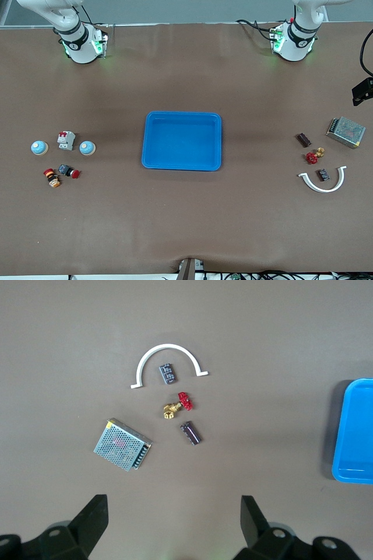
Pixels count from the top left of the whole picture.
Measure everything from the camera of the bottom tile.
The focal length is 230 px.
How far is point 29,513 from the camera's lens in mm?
711

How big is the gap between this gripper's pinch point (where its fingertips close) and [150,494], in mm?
531

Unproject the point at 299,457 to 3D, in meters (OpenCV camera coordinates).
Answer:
(0.300, 0.093, 0.605)

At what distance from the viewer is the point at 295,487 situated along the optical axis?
0.623 meters

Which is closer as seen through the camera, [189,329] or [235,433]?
[189,329]

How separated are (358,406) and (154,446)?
541mm

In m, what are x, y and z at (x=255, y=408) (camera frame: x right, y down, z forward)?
(0.177, -0.038, 0.589)

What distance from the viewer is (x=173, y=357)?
0.581m

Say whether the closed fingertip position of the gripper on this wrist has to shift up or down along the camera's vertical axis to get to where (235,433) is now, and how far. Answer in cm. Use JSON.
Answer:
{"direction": "up", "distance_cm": 3.2}

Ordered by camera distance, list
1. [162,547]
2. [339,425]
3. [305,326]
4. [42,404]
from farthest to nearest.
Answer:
[162,547], [42,404], [339,425], [305,326]

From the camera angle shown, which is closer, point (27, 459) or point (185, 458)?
point (185, 458)

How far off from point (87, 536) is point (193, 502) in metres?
0.565

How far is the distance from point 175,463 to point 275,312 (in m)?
0.465

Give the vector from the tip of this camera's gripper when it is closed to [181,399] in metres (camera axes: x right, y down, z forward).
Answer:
(-0.006, -0.118, 0.392)

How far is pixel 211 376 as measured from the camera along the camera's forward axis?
1.911 feet

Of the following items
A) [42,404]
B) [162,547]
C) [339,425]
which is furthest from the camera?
[162,547]

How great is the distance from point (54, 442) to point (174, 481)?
14.54 inches

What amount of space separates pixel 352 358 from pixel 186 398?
0.417 meters

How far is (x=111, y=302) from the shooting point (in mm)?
567

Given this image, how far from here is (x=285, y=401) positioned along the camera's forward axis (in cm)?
57.9

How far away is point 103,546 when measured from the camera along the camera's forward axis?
714mm

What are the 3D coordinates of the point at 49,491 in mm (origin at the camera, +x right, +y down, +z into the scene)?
(-428, 210, 689)

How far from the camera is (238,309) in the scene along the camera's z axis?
21.47 inches

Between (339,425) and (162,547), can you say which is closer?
(339,425)

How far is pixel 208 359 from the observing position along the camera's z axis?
575 mm

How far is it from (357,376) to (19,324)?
2.887ft

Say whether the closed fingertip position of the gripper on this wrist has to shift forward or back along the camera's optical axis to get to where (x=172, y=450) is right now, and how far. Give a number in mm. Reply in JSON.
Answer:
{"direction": "forward", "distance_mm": 467}
